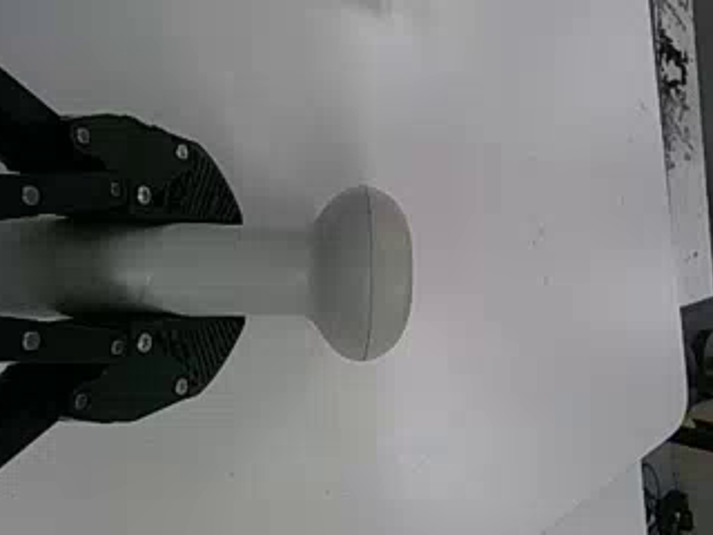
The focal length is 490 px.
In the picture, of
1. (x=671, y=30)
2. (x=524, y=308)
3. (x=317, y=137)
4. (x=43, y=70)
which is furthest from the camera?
(x=671, y=30)

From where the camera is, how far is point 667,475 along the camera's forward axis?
1916mm

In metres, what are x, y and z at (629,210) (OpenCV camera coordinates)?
(0.247, -0.052, 0.420)

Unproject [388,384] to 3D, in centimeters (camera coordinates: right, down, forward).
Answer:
(1.9, 6.6, 27.3)

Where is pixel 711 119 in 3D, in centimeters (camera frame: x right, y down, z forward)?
(178.2, -74.5, 227.7)

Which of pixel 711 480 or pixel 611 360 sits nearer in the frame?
pixel 611 360

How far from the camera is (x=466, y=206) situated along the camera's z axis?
1.018 ft

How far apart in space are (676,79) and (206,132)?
2530mm

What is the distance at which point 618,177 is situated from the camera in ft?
1.352

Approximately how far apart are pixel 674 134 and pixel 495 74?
2.225 m

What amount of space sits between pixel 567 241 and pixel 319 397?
236 mm

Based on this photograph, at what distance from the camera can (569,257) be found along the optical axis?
0.369 meters

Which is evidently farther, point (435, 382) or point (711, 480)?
point (711, 480)

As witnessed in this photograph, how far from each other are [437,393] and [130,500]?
0.168 meters

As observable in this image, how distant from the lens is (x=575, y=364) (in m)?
0.369

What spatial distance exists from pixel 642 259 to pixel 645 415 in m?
0.144

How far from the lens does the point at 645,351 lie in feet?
1.405

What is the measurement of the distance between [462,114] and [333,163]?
0.107 meters

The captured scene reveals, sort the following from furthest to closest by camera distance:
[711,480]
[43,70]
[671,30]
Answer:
[671,30] → [711,480] → [43,70]

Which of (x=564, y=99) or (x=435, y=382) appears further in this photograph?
(x=564, y=99)

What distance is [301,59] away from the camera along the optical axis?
0.823ft

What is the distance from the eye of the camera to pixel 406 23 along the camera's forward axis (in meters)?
0.289

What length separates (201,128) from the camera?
0.223 m
